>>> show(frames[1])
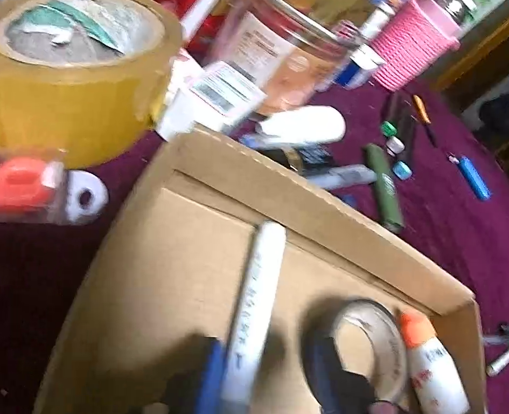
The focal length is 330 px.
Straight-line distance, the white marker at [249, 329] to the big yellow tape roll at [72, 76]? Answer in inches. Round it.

Between the white marker at [249, 329] and the big yellow tape roll at [72, 76], the distance is 5 inches.

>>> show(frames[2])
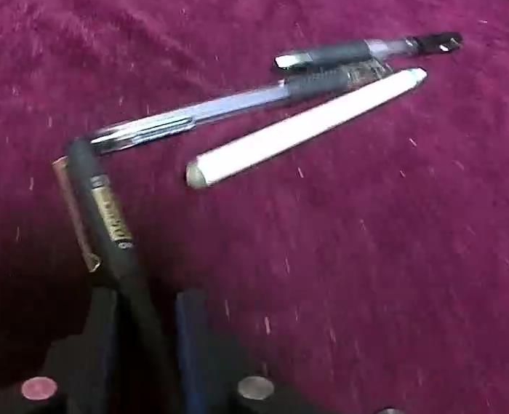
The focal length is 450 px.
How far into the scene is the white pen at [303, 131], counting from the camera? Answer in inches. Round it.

The estimated depth of the white pen at [303, 131] from the camera is 7 inches.

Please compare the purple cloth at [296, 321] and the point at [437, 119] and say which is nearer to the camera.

For the purple cloth at [296, 321] versus the point at [437, 119], closer to the camera is the purple cloth at [296, 321].

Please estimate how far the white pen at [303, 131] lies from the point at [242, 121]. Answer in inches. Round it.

Straight-line distance, the white pen at [303, 131] to the point at [242, 121]: 1 inch.

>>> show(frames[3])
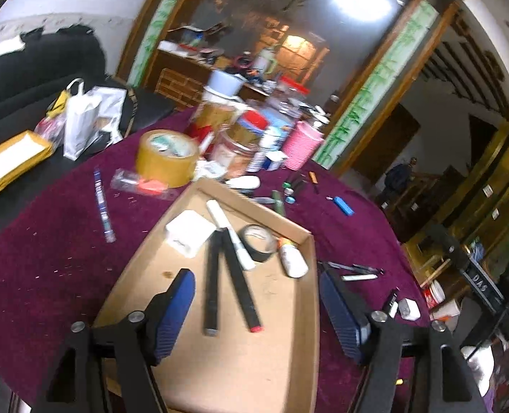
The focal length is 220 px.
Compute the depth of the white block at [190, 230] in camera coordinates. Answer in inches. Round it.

The distance from the camera to the white block at [190, 230] is 10 inches.

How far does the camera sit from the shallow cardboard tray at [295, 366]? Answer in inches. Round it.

Seen from the camera, the shallow cardboard tray at [295, 366] lies at a depth of 8 inches.

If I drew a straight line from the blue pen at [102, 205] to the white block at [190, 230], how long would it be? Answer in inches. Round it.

Measured in 3D, the distance from the blue pen at [102, 205] to the white block at [190, 230] is 5 inches.

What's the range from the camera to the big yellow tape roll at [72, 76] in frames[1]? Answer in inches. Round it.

The depth at the big yellow tape roll at [72, 76] in frames[1] is 4 inches.

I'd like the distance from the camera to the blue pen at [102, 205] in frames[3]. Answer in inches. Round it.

The camera's distance to the blue pen at [102, 205] in frames[3] comes out to 9 inches.

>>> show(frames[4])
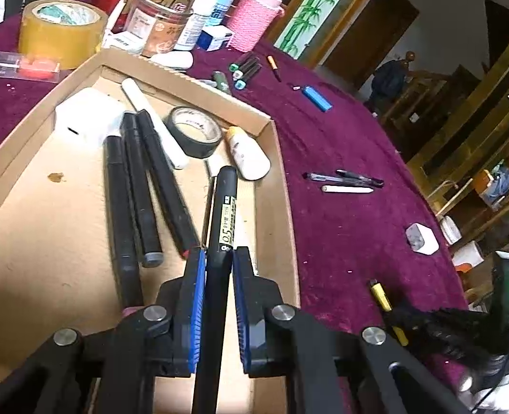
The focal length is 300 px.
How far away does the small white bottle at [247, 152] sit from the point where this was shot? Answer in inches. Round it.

Relative to the camera, the small white bottle at [247, 152] sits at a depth of 11 inches.

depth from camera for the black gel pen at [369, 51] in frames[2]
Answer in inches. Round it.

As far as I can tell, the black gel pen at [369, 51] in frames[2] is 8 inches from the camera.

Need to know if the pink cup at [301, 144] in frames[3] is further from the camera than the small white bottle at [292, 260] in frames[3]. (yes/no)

Yes

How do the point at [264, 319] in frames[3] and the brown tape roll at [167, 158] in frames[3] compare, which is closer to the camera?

Between the point at [264, 319] in frames[3] and the brown tape roll at [167, 158] in frames[3], the one closer to the camera is the point at [264, 319] in frames[3].

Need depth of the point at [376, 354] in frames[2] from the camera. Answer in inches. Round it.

Relative to the camera, the point at [376, 354] in frames[2] sits at a depth of 5 inches.

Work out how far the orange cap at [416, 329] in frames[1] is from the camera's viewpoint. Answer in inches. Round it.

The depth of the orange cap at [416, 329] in frames[1] is 7 inches.

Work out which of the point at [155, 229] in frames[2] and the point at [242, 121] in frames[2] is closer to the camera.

The point at [155, 229] in frames[2] and the point at [242, 121] in frames[2] differ in depth, and the closer of them is the point at [155, 229] in frames[2].

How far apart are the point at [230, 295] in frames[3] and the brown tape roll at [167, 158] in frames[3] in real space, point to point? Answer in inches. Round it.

The distance from the point at [230, 295] in frames[3] to the brown tape roll at [167, 158] in frames[3] is 8 inches.

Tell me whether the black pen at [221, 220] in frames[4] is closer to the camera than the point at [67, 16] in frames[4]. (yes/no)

Yes

